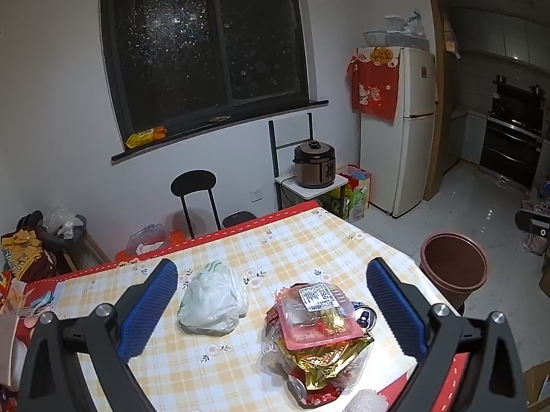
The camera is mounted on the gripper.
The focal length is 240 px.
Which is closer to where the photo was taken from, the white fridge located at <399, 129> or the black chair located at <194, 182>?
Answer: The black chair.
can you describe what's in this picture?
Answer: two robot grippers reach over a dining table with a checkered cloth, a white plastic bag and some food packaging, in a room that opens onto a kitchen.
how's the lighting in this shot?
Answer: indoor light, a bit dim toward the kitchen
Measure the width of the brown pressure cooker located at <314, 164> from the image. Round it. Write numbers in words.
Answer: Twenty-six centimetres.
